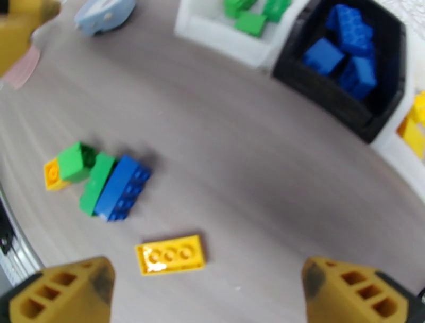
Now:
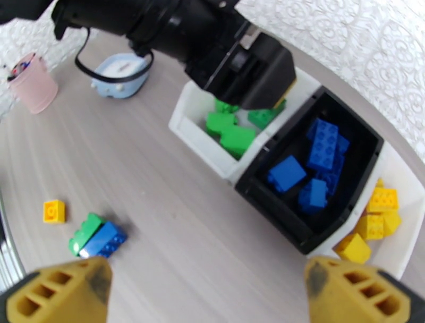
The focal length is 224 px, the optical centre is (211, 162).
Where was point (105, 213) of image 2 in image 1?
[118, 150]
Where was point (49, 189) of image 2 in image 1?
[48, 151]
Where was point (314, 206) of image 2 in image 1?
[366, 85]
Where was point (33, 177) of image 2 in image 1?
[28, 148]
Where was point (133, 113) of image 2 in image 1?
[129, 38]
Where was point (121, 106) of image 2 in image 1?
[113, 37]
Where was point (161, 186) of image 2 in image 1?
[181, 98]
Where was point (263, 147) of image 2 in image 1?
[296, 21]
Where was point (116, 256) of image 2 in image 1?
[142, 200]
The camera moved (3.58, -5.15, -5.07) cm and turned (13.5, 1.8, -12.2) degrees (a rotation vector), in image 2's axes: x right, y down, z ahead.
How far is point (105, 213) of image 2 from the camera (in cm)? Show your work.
In image 1: (118, 150)
Lens distortion: too large to triangulate
Depth ≈ 27.7 cm
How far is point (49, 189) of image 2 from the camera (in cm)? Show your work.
In image 1: (48, 151)
Lens distortion: too large to triangulate
Depth ≈ 29.2 cm
